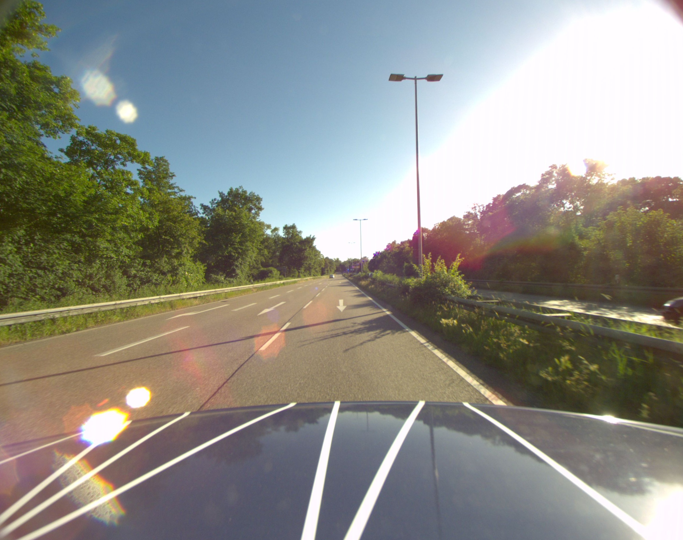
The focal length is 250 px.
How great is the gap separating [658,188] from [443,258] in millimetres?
47055

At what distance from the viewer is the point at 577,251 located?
18.4 metres

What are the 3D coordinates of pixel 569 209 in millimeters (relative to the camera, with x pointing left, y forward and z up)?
(-40139, 45188, 10518)

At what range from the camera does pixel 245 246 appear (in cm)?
2911

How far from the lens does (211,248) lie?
89.9ft

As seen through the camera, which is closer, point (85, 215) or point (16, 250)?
point (16, 250)

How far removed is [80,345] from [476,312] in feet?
34.3

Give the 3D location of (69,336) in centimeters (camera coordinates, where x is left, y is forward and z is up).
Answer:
(853, 759, -209)

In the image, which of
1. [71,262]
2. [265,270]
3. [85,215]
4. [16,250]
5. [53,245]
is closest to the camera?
[16,250]

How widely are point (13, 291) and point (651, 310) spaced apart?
1005 inches

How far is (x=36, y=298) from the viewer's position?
32.6 feet

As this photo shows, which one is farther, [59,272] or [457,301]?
[59,272]

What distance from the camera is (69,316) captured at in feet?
25.7

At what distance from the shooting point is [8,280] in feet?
30.7

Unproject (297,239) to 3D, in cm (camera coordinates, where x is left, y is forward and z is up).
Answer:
(1125, 6226, 749)

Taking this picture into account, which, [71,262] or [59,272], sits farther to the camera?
[71,262]

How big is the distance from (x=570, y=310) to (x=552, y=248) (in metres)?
11.8

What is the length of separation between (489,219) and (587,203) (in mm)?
13175

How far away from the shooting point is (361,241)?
40.8m

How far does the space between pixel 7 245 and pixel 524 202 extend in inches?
2208

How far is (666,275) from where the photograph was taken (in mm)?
13818

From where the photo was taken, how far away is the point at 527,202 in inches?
1635

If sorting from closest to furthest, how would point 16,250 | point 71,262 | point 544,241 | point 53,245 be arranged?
point 16,250 → point 53,245 → point 71,262 → point 544,241
